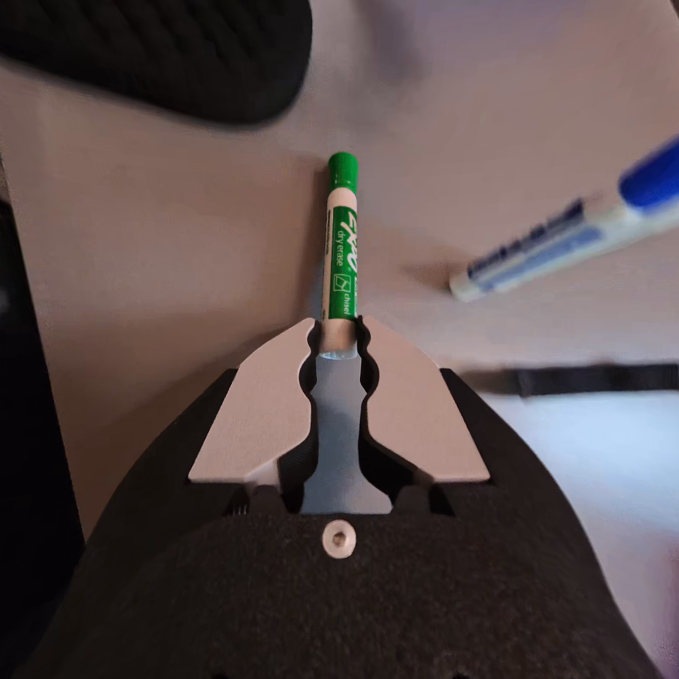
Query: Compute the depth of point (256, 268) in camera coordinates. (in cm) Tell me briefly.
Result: Point (256, 268) sits about 15.9 cm away.
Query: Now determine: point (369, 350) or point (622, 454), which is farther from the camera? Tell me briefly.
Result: Point (622, 454) is the more distant one.
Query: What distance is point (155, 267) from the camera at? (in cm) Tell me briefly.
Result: Depth: 14.9 cm.
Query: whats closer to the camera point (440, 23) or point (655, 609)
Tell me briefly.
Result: That would be point (655, 609).
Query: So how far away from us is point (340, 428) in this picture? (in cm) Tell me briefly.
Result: Looks like 15.5 cm.
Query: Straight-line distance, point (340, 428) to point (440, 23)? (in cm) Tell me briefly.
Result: Roughly 30.3 cm in a straight line.
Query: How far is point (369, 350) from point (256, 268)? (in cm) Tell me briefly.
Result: The distance is about 9.1 cm.
